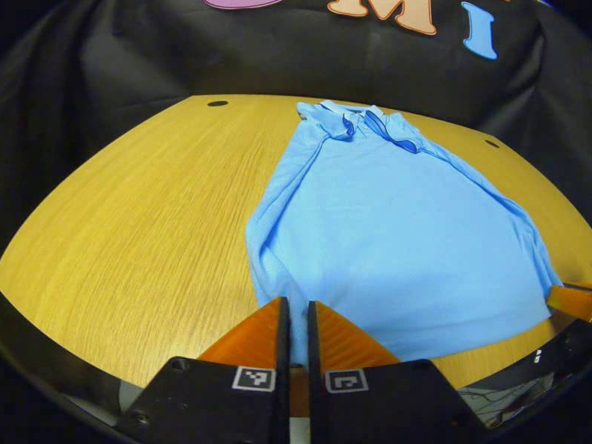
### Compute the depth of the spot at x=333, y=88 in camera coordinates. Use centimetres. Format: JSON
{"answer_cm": 57.8}

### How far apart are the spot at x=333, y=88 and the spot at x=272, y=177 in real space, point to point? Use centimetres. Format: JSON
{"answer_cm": 50.8}

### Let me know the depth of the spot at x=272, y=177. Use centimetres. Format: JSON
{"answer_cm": 26.4}

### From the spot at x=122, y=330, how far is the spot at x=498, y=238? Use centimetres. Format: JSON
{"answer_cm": 38.5}

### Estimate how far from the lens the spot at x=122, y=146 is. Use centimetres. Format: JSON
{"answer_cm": 31.6}

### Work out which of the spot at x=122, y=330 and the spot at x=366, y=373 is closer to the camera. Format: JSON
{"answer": "spot at x=366, y=373"}

